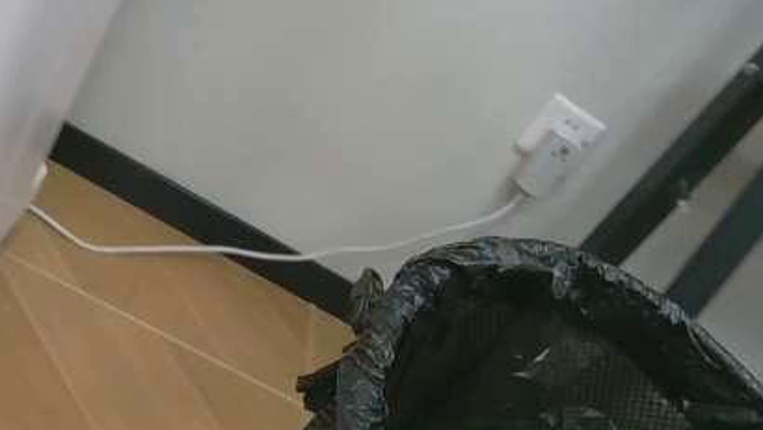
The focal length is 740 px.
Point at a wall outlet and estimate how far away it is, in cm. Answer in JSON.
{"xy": [559, 140], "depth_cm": 92.5}
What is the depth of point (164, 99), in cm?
94.0
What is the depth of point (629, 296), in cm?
28.1
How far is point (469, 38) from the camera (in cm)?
88.7
